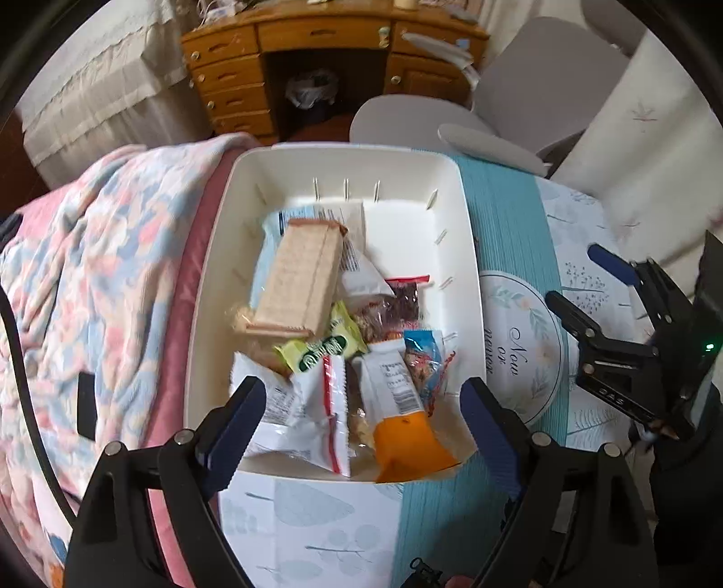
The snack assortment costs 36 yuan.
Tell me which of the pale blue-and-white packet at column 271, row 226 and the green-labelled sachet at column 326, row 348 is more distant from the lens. pale blue-and-white packet
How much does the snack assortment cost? 36 yuan.
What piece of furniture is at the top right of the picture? It is a grey chair with armrests.
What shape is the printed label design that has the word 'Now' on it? Round, like a circle.
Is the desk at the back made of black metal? No, the desk at the back is brown and looks wooden.
